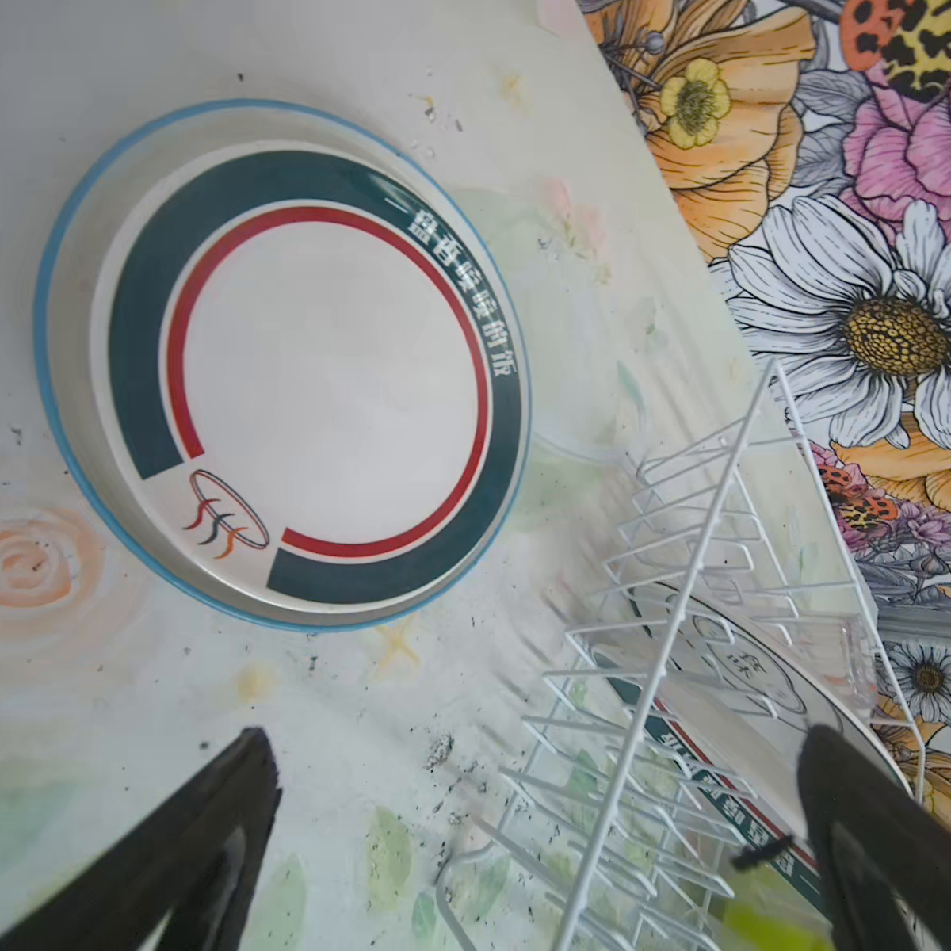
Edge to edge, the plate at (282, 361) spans 0.196 meters.
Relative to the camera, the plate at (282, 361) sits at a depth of 0.224 meters.
